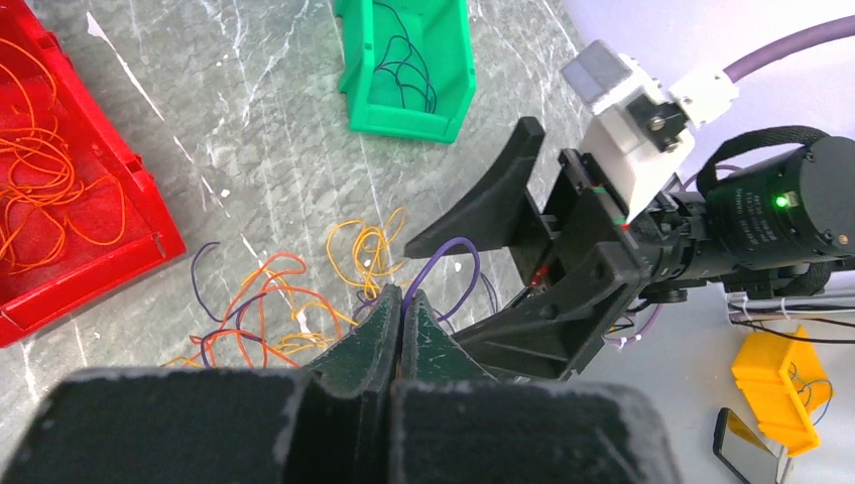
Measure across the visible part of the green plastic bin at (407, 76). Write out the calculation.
Actual span ~ 13.1 cm
Edges: (344, 71), (475, 71)
Apparent span = 475 - 344 = 131 px
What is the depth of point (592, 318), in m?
0.216
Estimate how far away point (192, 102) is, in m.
0.375
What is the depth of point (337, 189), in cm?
42.8
